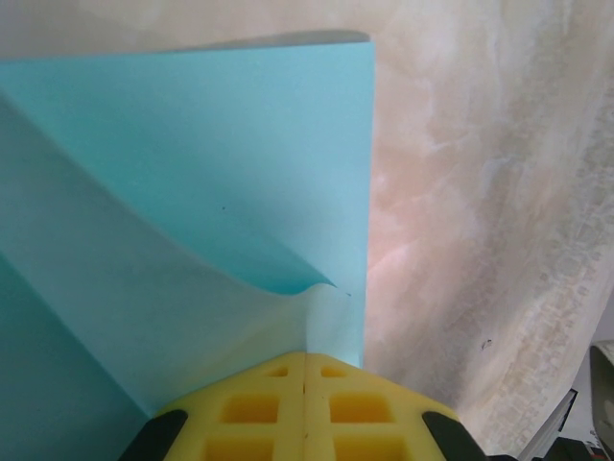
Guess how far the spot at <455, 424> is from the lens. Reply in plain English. About 2.4 inches.
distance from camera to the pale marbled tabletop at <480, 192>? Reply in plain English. Approximately 5.1 inches.
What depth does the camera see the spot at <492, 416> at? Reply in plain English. 10.2 inches from the camera.
